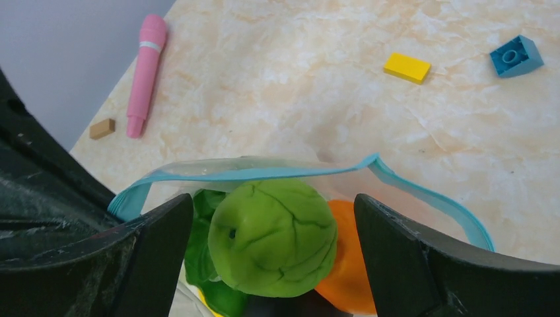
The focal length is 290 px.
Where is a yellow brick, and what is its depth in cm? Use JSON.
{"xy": [407, 68], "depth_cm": 35.2}
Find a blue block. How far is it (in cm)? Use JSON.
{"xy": [517, 55], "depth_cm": 30.2}
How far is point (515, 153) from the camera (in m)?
0.30
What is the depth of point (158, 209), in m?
0.12
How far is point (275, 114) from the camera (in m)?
0.41
